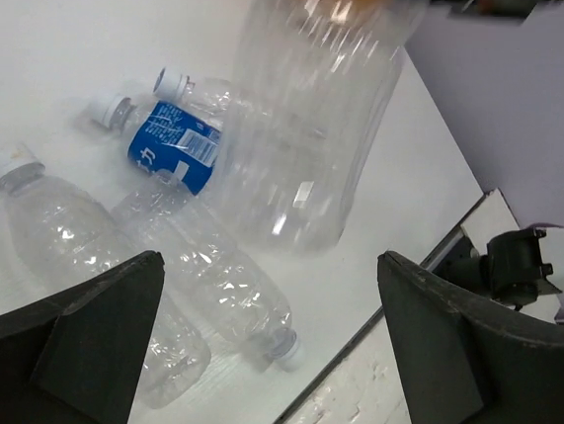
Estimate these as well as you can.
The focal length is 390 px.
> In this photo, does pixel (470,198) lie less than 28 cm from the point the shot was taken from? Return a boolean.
False
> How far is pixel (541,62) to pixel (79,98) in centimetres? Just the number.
69.2
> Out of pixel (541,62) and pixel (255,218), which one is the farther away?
pixel (541,62)
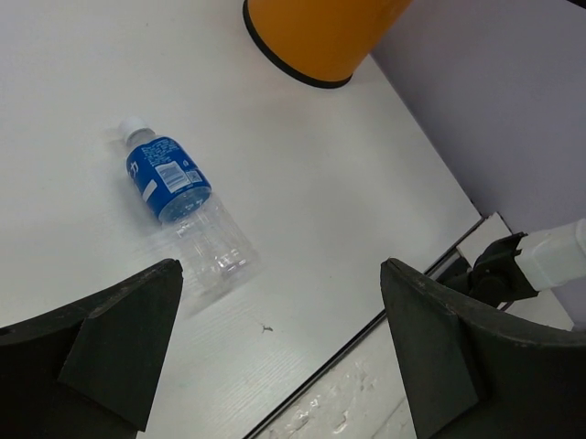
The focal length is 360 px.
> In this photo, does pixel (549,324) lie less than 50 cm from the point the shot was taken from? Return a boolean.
False
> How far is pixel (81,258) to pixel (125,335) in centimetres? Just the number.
27.5
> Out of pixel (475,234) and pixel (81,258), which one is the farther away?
pixel (475,234)
